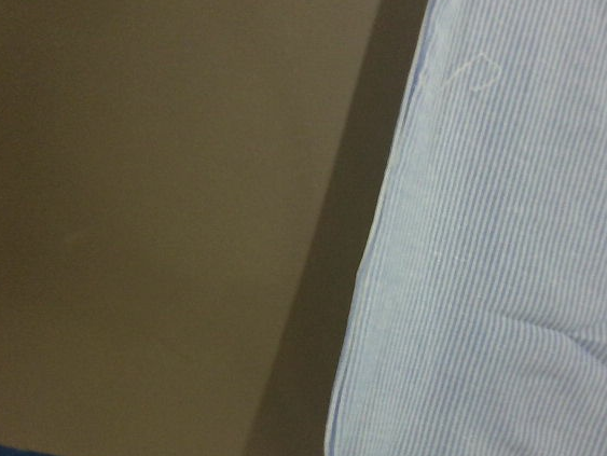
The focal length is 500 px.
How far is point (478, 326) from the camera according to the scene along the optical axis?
0.613ft

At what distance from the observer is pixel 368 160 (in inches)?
7.06

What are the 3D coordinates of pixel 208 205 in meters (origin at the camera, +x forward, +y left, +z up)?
(0.170, 0.032, 0.008)

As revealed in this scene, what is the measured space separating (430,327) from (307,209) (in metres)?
0.063

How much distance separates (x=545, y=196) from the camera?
192 millimetres

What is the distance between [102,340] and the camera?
0.540ft

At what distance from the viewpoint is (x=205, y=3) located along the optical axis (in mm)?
170

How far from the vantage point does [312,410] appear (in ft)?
0.578

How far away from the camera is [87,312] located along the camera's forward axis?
0.164m

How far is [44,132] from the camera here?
0.529 ft

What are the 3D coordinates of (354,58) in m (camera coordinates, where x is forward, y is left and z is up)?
(0.178, -0.018, 0.060)

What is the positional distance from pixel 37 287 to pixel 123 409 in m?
0.049

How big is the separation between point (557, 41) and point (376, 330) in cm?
13.0

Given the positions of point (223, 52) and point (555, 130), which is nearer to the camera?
point (223, 52)

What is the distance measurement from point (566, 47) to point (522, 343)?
114 millimetres

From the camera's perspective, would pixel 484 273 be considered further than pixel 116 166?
Yes

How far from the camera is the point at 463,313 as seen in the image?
0.186 m

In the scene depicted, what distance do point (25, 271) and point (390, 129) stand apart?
132mm

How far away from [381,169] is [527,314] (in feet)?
0.257

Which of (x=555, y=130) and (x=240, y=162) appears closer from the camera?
(x=240, y=162)

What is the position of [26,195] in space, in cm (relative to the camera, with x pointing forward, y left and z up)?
(16.0, 8.9, 1.0)
